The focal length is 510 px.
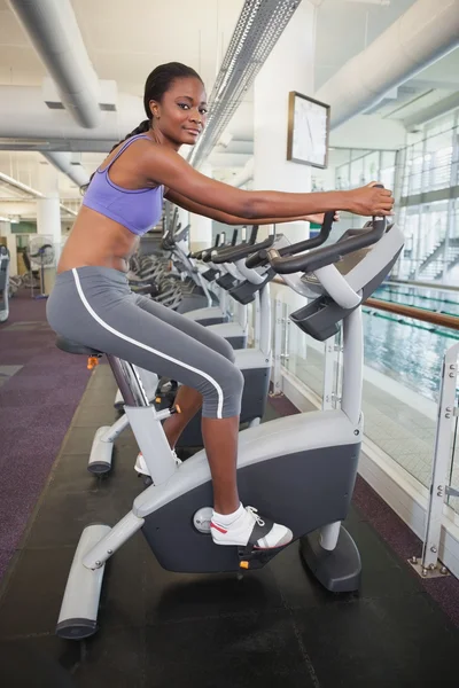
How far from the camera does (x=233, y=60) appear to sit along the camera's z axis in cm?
440

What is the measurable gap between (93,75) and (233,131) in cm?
290

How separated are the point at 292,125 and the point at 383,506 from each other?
3.71 meters

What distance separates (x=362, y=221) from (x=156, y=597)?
11.1 metres

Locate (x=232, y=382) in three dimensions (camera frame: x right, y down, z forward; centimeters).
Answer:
(1, 12, 154)

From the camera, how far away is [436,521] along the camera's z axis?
1817 mm

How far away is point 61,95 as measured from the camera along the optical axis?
6.03 m

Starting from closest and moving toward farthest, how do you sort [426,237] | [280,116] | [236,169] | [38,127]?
[280,116], [38,127], [426,237], [236,169]

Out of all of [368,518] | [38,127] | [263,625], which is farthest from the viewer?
[38,127]

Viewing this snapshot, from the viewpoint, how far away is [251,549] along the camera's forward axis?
1.61m

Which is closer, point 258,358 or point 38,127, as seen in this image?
point 258,358

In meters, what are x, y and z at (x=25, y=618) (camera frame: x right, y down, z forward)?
(-0.65, 0.87, 1.60)

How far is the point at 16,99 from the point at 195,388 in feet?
23.4

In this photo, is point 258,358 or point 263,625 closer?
point 263,625

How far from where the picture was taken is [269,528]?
5.34 ft

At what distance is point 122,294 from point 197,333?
0.35 m

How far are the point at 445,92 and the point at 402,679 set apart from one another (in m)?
10.9

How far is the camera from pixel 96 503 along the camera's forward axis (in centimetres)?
234

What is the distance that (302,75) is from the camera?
4.82 meters

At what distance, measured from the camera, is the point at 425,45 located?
428cm

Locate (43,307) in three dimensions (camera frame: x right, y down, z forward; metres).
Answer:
(-4.11, -0.80, 11.14)

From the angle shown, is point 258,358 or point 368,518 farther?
point 258,358

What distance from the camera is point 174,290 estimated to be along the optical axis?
485 cm
